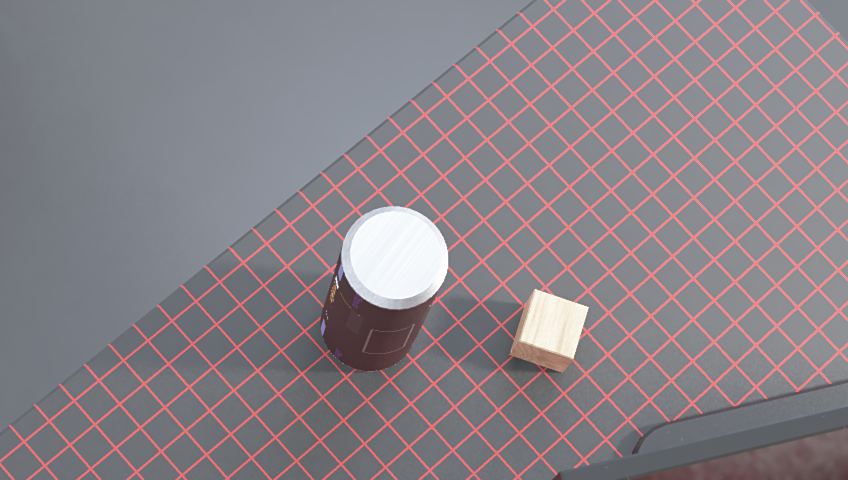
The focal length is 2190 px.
| depth diff the surface at (288,186) - the surface at (278,479) (cm) | 77.5 |
| the can at pixel (383,287) depth value (cm) | 107.1 |
| the cube at pixel (549,331) observed depth (cm) | 118.3 |
| the surface at (577,171)-the surface at (414,261) closer to camera | surface at (414,261) |
